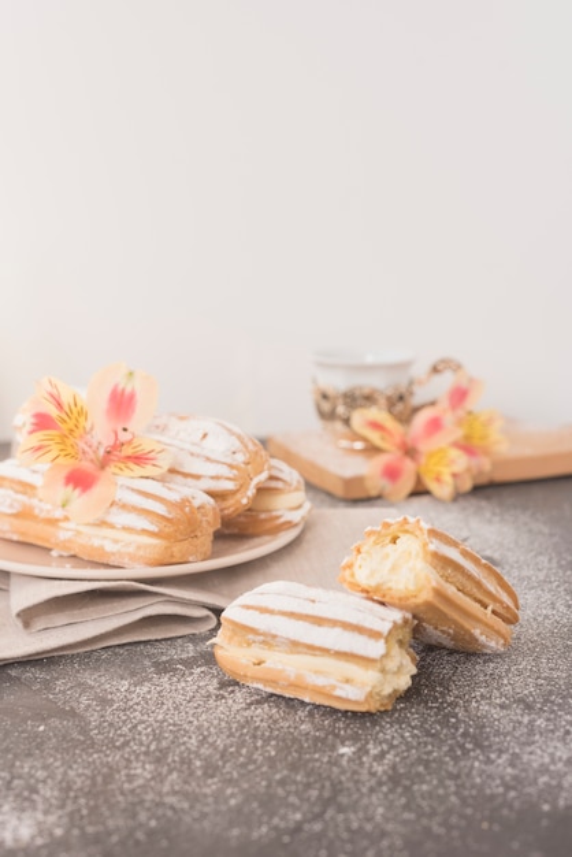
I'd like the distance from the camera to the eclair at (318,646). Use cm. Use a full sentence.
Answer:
The eclair at (318,646) appears at a camera distance of 47.3 cm.
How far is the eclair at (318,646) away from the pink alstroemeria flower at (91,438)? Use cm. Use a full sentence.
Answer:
The segment joining the eclair at (318,646) and the pink alstroemeria flower at (91,438) has a length of 14.5 cm.
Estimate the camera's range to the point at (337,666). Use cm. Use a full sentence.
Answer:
From the viewpoint of this photo, the point at (337,666) is 47.3 cm away.
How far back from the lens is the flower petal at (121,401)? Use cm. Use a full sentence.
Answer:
The distance from the camera to the flower petal at (121,401) comes out to 56.8 cm.
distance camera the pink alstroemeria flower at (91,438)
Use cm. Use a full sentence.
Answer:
The pink alstroemeria flower at (91,438) is at a depth of 56.8 cm.
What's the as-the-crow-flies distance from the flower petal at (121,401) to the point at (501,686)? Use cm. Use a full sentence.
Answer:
The flower petal at (121,401) and the point at (501,686) are 18.4 cm apart.
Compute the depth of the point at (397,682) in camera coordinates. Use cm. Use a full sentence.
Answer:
Looking through the camera, the point at (397,682) is about 47.9 cm away.
